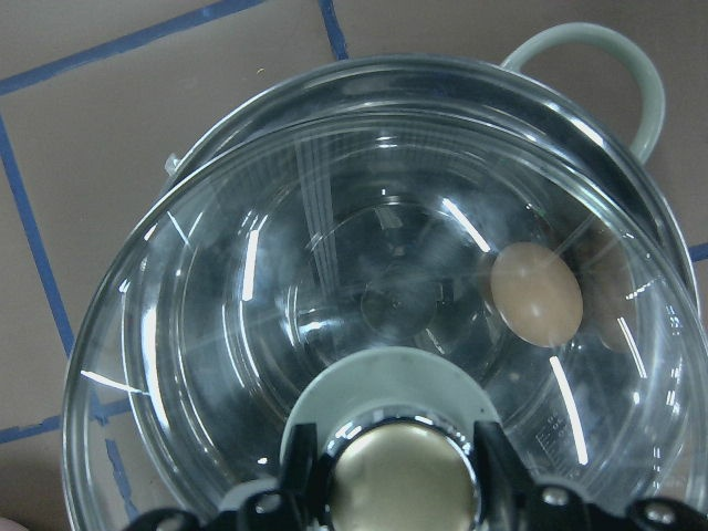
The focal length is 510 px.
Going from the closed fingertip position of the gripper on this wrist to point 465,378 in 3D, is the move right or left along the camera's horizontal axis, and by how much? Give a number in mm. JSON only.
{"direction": "right", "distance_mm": 23}

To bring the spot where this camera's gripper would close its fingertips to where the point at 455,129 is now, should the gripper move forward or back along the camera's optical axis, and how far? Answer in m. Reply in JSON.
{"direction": "forward", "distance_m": 0.044}

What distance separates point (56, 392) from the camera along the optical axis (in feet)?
1.211

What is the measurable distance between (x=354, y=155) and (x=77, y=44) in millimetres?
243

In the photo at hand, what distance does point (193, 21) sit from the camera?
335mm

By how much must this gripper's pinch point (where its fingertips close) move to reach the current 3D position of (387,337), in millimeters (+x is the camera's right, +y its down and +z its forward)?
(5, -17, 130)

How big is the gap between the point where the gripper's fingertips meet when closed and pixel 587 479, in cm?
12.3

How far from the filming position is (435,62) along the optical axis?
0.202 m

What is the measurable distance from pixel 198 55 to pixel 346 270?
183 millimetres

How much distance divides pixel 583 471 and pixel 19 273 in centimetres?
37.8

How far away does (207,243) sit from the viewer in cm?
22.8

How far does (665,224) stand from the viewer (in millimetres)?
198

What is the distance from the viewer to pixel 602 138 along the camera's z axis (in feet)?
0.653

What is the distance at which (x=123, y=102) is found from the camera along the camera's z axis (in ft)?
1.130

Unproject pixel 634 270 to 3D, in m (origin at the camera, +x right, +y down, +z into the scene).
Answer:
(0.110, 0.003, 0.206)

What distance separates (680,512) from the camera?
10.1 cm

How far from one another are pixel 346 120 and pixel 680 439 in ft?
0.612

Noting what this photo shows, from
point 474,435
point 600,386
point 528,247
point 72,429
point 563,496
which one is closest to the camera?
point 563,496

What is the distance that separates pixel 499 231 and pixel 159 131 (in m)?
0.234

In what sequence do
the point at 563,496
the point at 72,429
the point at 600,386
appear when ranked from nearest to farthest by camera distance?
the point at 563,496, the point at 72,429, the point at 600,386

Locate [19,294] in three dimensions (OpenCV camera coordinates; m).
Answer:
(-0.244, 0.023, 0.364)

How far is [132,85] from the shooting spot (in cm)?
34.3

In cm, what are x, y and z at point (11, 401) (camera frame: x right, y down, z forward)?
(-25.6, 10.2, 37.2)

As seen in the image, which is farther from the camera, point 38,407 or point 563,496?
point 38,407

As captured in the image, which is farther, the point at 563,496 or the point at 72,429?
the point at 72,429

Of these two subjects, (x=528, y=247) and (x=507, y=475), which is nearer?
(x=507, y=475)

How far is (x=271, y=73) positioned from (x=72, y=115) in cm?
14.1
